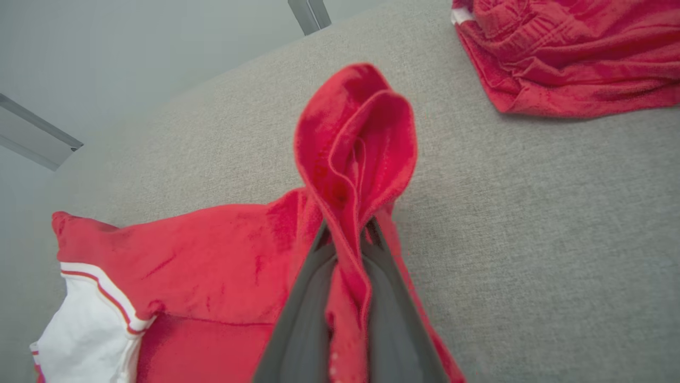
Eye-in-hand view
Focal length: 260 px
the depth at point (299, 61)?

306mm

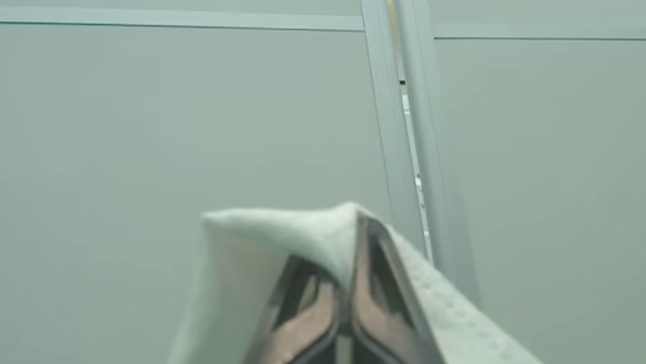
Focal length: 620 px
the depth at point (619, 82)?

552mm

